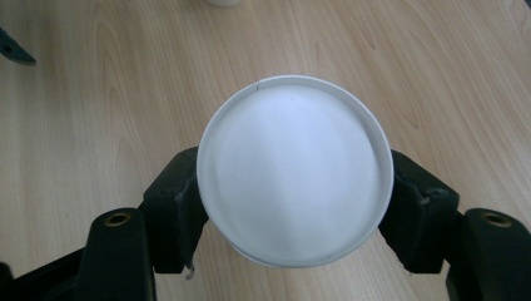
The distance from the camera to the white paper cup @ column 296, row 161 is 0.076 metres.
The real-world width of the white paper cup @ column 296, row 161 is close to 0.053 metres.
